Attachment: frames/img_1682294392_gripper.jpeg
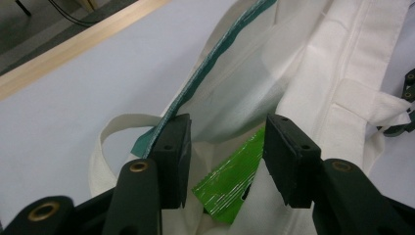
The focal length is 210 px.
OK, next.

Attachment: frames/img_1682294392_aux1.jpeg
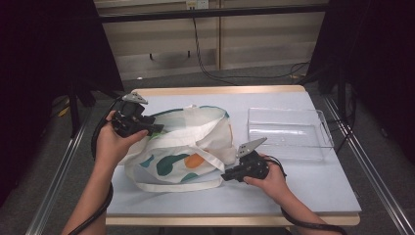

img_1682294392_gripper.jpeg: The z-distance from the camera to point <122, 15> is 15.6 in.
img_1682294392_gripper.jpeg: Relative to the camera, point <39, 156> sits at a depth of 11.2 in.
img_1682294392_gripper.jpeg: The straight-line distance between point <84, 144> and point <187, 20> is 10.3 in.
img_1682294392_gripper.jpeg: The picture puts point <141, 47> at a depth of 13.9 in.
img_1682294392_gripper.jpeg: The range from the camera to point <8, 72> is 14.8 in.
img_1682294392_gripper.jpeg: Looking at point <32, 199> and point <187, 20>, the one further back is point <187, 20>.
